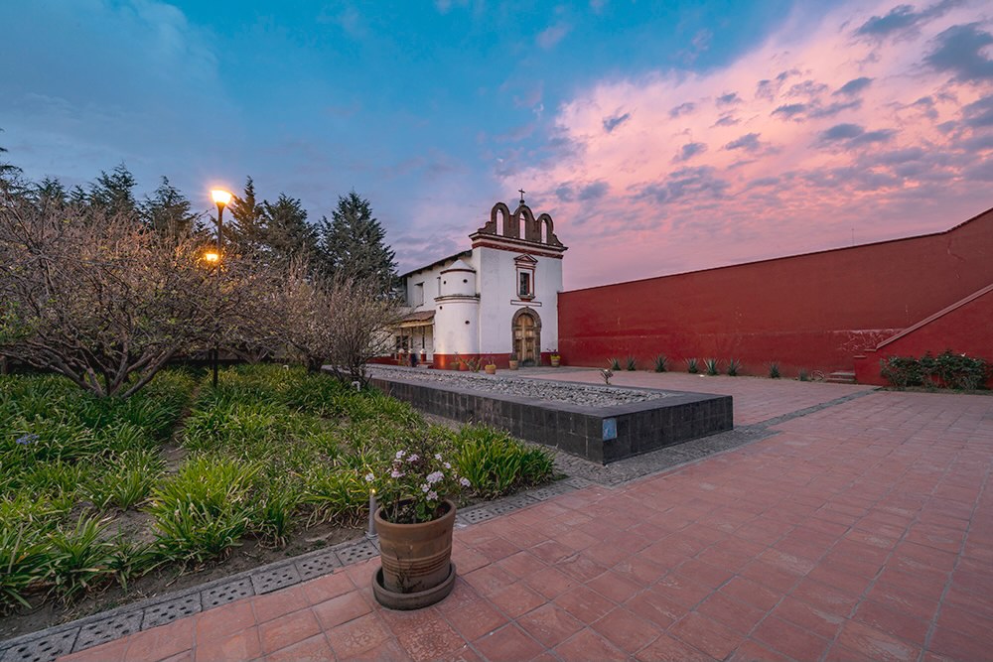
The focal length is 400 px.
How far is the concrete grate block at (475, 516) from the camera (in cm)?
351.2
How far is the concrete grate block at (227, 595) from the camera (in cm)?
243.4
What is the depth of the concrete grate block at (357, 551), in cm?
290.5
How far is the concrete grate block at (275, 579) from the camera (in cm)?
258.2
